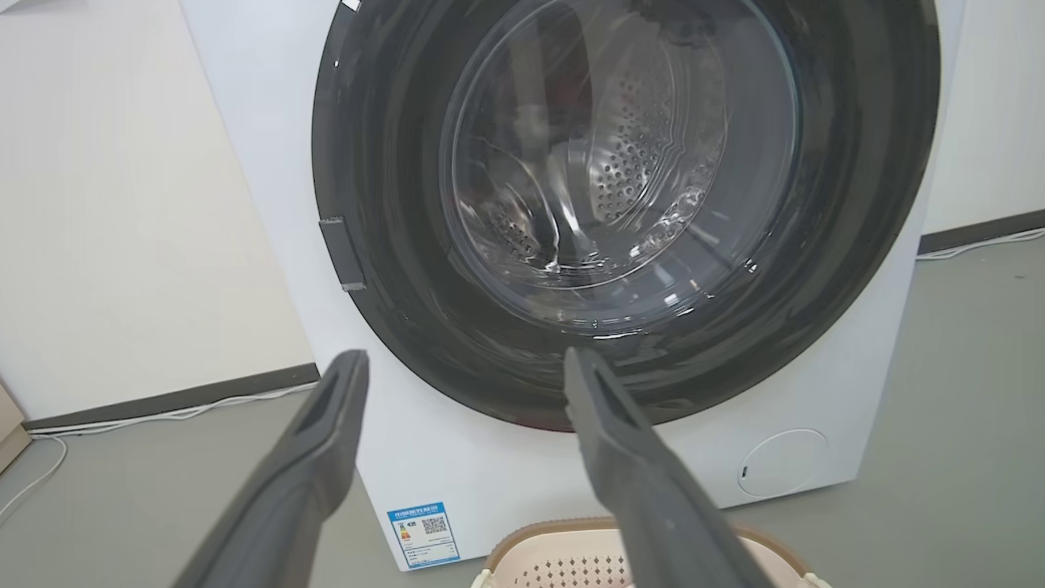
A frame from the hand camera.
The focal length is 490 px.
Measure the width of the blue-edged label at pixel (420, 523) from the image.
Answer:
6.8 centimetres.
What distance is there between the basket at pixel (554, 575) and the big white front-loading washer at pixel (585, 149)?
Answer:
44.3 centimetres.
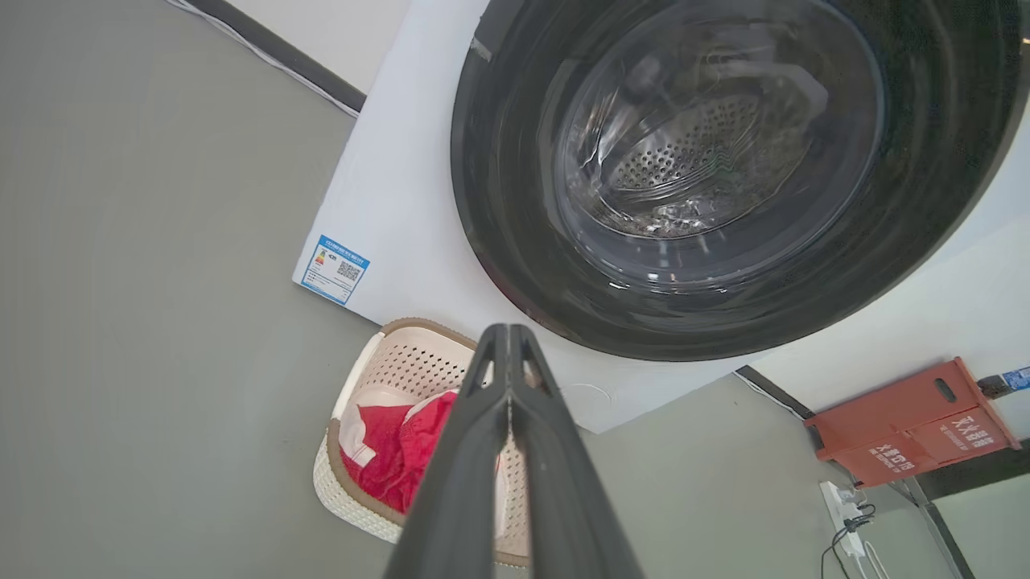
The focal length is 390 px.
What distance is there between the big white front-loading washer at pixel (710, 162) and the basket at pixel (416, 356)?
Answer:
41.9 centimetres.
